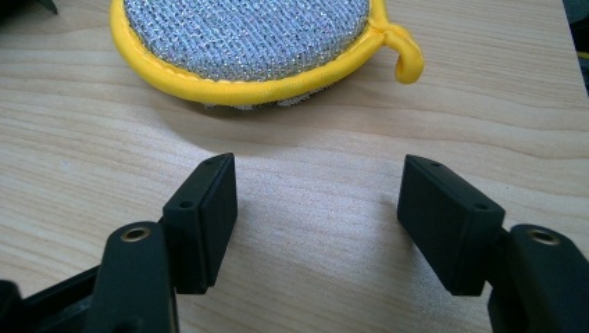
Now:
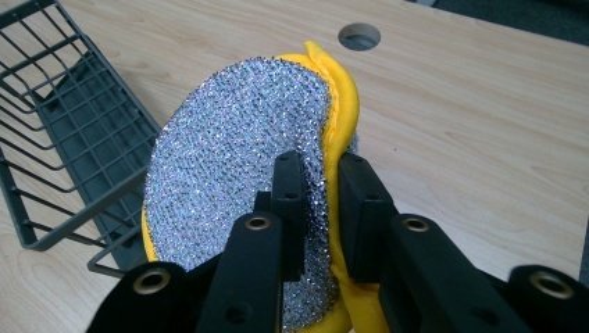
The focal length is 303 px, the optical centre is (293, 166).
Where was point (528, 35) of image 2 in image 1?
out of view
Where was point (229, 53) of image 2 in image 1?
out of view
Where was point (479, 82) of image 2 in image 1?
out of view
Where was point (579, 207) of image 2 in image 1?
out of view
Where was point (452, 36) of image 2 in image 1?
out of view
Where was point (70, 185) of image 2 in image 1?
out of view
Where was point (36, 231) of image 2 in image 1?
out of view
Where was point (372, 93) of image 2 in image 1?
out of view
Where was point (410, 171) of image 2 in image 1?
out of view
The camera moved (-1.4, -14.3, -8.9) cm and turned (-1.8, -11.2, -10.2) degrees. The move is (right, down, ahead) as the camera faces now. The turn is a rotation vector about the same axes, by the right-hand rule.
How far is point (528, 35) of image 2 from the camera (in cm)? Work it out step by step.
Same point in image 1: out of view, so can't triangulate
Depth by eye: about 33.8 cm
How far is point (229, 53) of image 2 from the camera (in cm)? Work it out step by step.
Same point in image 1: out of view, so can't triangulate
Depth by eye: about 36.1 cm
